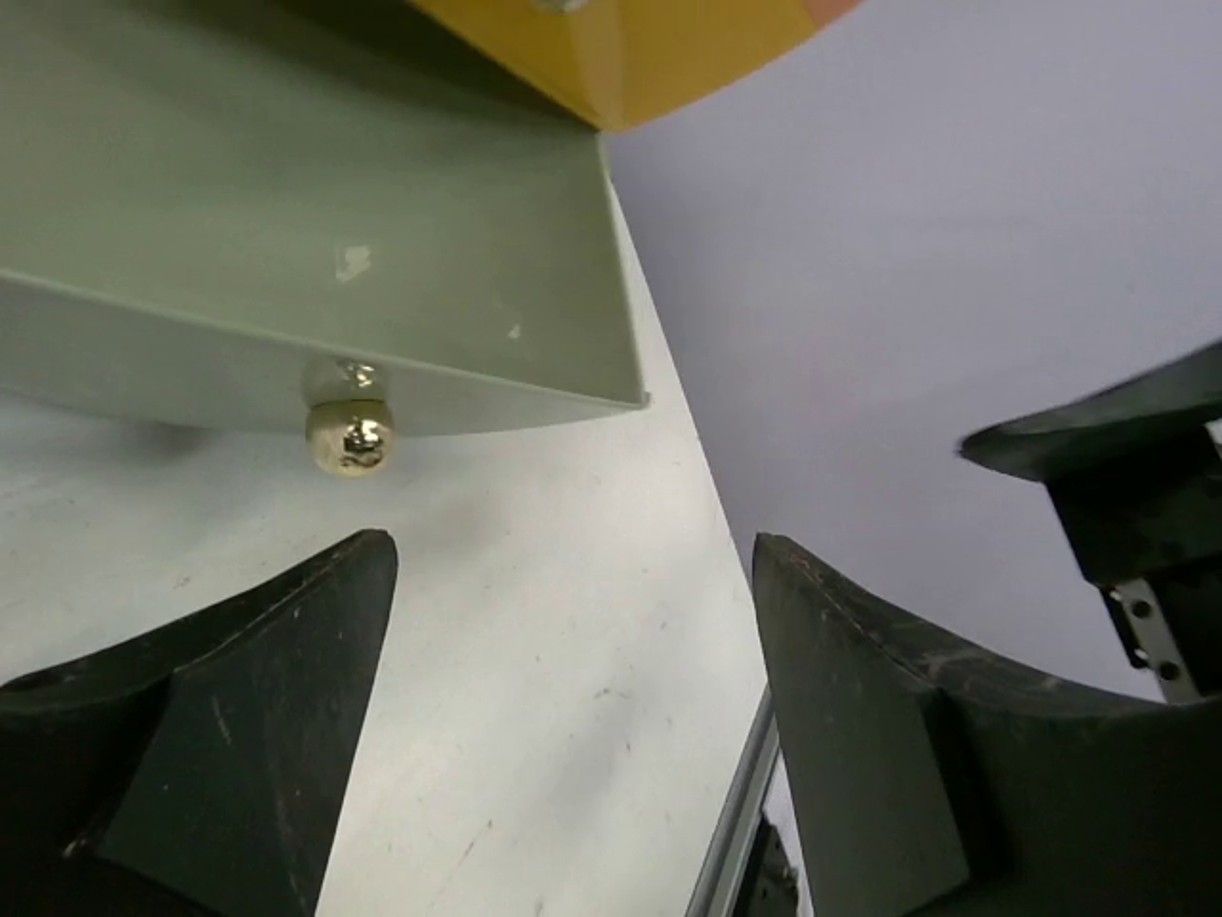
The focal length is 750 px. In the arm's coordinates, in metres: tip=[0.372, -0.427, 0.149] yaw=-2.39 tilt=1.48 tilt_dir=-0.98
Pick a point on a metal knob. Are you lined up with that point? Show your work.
Metal knob: pixel (350, 434)
Spot straight below the gripper: (193, 635)
Error right in the picture ~ -0.010 m (as if seen from straight overhead; perspective puts the point's pixel right of the landing spot)
Error up in the picture ~ 0.039 m
Picture right, in the arm's axes = (cos(yaw), sin(yaw)) = (cos(-2.39), sin(-2.39)) = (-0.731, -0.683)
Picture up, in the arm's axes = (-sin(yaw), cos(yaw)) = (0.683, -0.731)
Move = error right * picture right + error up * picture up = -0.010 * (-0.731, -0.683) + 0.039 * (0.683, -0.731) = (0.034, -0.022) m
New position = tip + move = (0.372, -0.427) + (0.034, -0.022) = (0.406, -0.449) m
Length of the move = sqrt(0.034**2 + (-0.022)**2) = 0.040 m
Lined up (within 0.02 m)? 0.040 >= 0.02, so no
